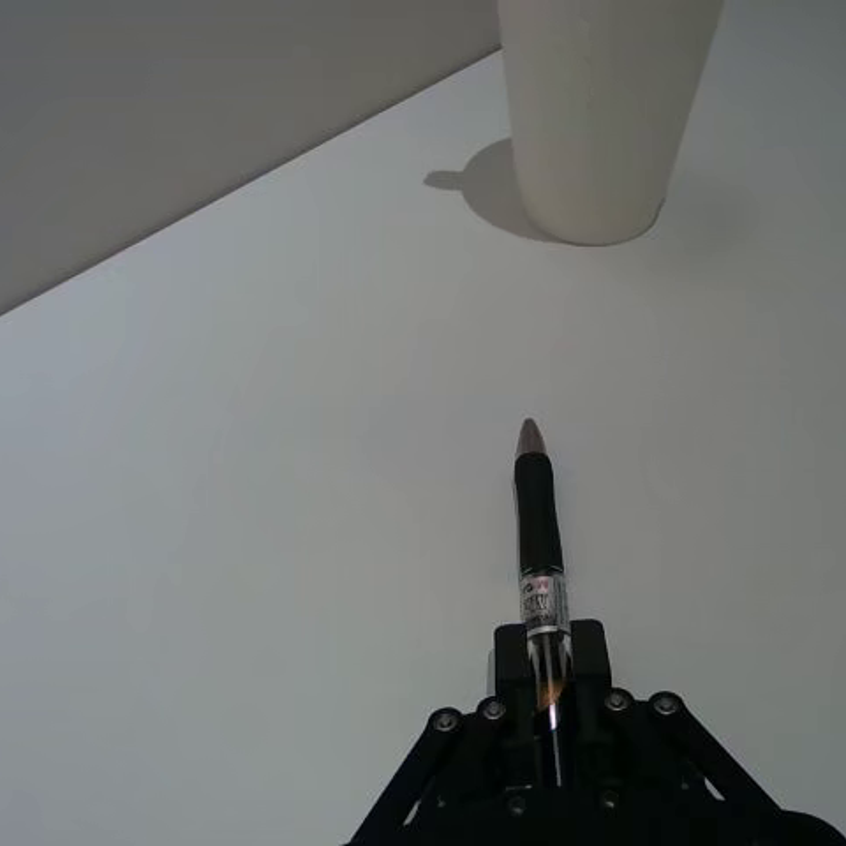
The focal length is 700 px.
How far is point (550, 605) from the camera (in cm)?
17.3
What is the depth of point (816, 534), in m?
0.208
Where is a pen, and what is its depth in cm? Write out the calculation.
Position in the image: (545, 617)
Endpoints: (523, 604), (566, 600)
Size in the image = √((566 − 523)² + (604 − 600)²) = 43 px
Real size ≈ 1.1 cm
Depth = focal length × real size / size in the image = 700 × 1.1 / 43 = 17.9 cm
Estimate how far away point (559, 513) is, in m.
0.206
